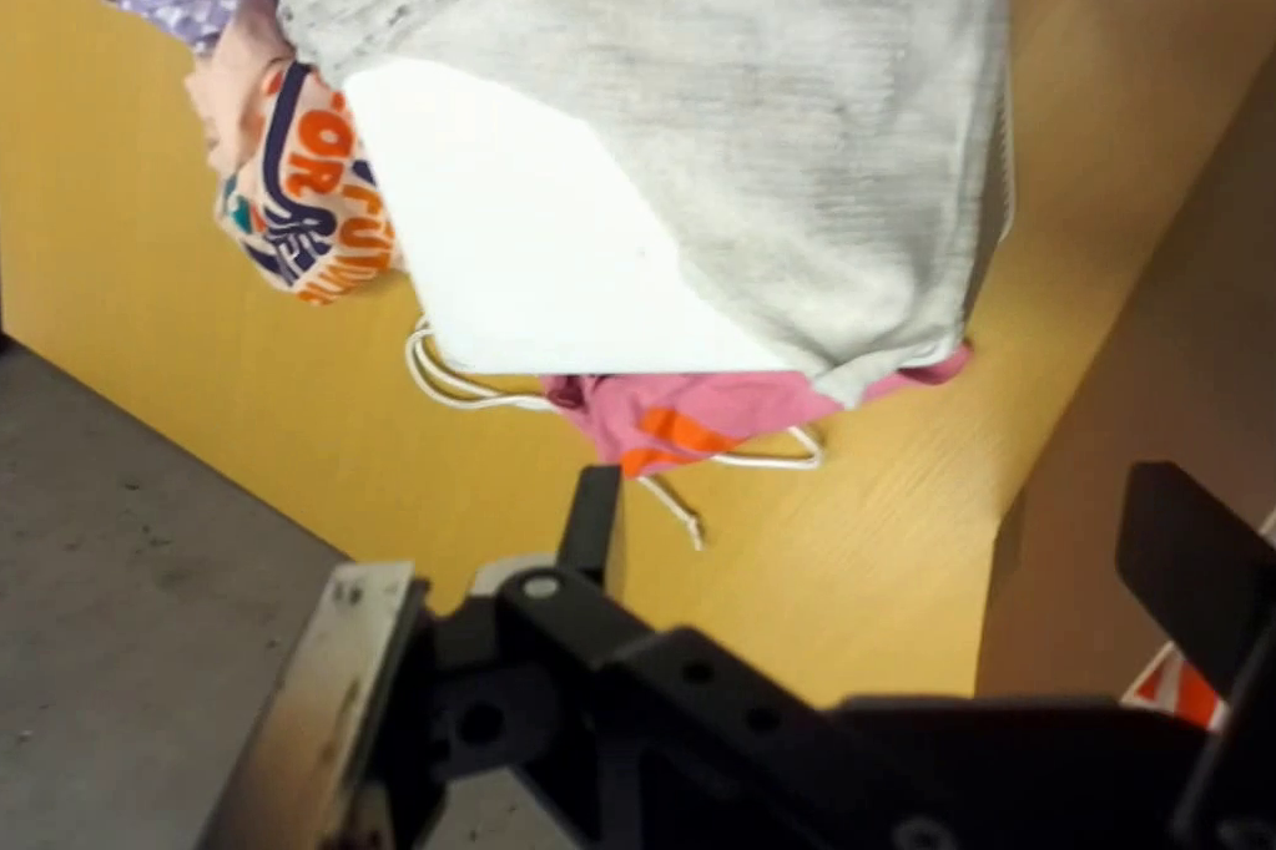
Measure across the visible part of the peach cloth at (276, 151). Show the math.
True span ≈ 18.0 cm
Edges: (228, 24), (333, 299)
Span in the image = √((333 - 228)² + (299 - 24)²) = 294 px
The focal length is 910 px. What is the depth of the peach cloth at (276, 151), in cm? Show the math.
Distance = focal length · true span / span in the image = 910 · 18.0 / 294 = 55.7 cm
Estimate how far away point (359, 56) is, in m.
0.403
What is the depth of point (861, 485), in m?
0.624
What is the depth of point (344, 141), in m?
0.548
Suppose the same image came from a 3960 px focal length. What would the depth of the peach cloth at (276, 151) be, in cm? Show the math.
Distance = focal length · true span / span in the image = 3960 · 18.0 / 294 = 242.4 cm
